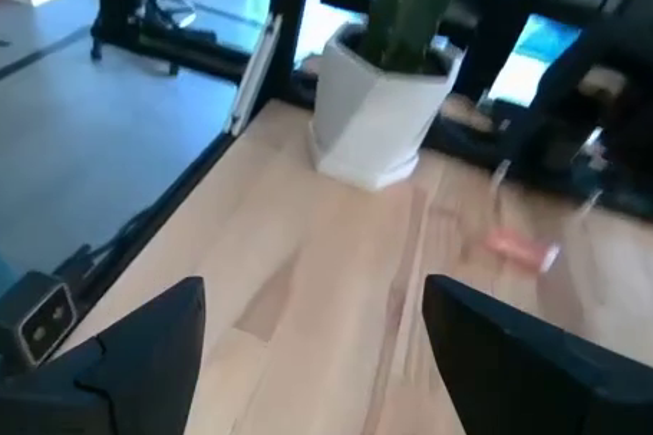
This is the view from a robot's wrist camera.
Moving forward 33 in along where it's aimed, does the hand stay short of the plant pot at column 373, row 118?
No
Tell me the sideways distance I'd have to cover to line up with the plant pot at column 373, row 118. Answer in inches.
3.2 in right
